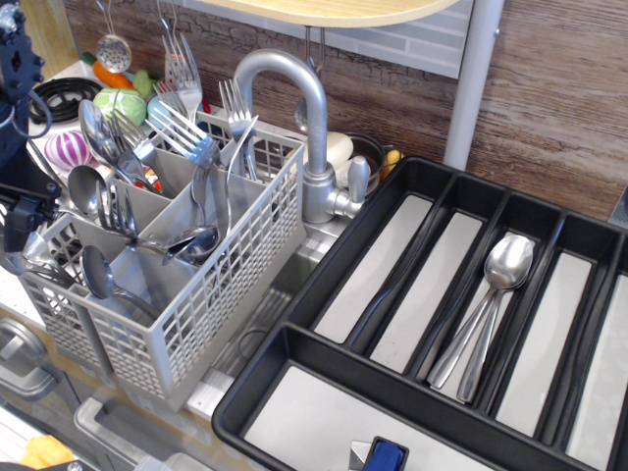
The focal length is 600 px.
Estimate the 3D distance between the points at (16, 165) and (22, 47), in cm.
9.1
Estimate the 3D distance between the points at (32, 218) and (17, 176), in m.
0.029
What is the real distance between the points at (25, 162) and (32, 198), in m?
0.023
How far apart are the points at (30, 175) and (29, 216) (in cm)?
2.6
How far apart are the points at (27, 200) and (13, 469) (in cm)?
17.6
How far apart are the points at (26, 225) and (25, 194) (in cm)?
1.9
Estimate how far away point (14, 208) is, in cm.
37.3
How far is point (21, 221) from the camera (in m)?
0.374
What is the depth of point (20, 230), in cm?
38.1
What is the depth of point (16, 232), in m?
0.384
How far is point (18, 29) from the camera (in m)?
0.292
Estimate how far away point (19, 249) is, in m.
0.401
